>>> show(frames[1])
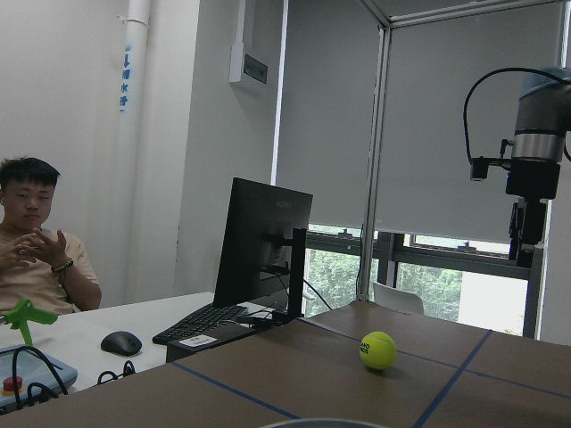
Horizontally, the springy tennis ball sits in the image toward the right.
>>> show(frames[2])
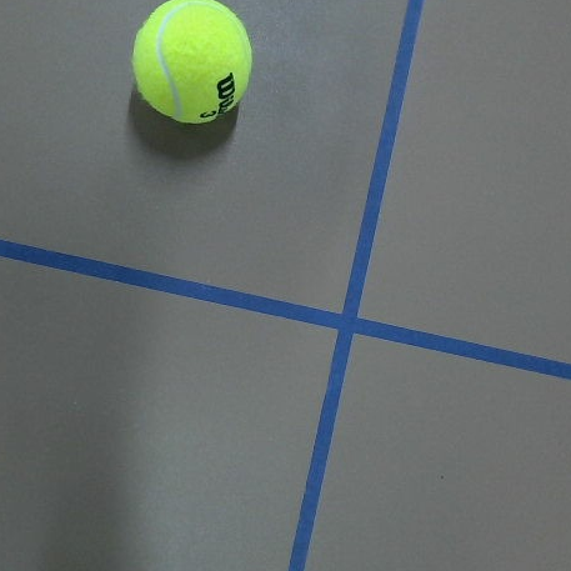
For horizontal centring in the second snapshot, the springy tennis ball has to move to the right.
